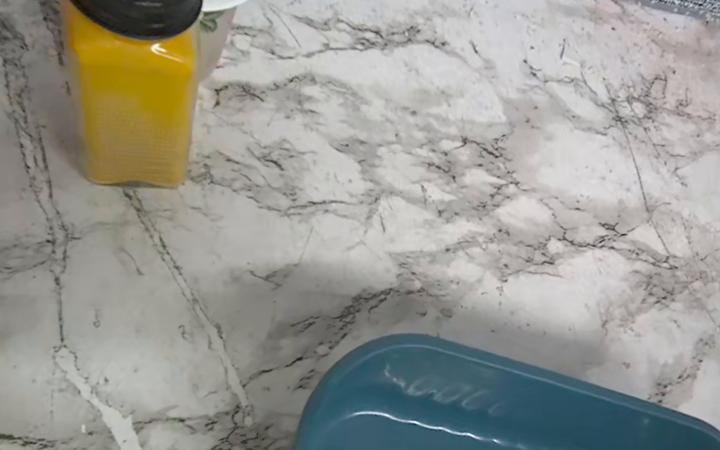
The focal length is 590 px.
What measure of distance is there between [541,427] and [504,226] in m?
0.120

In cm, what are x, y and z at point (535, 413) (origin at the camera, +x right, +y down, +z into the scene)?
(8.5, 8.5, 26.9)

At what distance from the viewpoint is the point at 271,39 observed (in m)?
0.350

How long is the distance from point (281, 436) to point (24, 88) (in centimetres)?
18.1

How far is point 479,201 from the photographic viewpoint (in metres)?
0.356

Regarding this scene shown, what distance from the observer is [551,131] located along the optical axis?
0.404 metres

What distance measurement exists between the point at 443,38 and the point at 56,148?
23.4 centimetres

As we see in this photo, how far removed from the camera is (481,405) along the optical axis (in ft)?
0.876

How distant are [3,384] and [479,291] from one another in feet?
0.738

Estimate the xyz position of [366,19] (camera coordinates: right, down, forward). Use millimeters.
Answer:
(7, -111, 382)

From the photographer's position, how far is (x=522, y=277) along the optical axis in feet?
1.131

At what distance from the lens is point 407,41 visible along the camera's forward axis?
0.388m

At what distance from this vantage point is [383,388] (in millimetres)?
256

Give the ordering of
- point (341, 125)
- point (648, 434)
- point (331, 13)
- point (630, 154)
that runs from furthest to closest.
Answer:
point (630, 154) → point (331, 13) → point (341, 125) → point (648, 434)

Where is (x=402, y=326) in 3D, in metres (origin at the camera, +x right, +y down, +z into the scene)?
(0.023, 0.051, 0.304)

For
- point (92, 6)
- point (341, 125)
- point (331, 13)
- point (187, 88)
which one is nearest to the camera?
point (92, 6)

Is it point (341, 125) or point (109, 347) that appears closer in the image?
point (109, 347)

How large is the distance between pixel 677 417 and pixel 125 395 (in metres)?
0.248

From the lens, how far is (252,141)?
31.9 centimetres

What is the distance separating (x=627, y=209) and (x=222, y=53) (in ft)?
0.894

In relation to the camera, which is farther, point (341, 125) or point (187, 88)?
point (341, 125)

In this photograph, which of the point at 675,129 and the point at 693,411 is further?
the point at 675,129

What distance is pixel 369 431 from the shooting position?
26.8cm
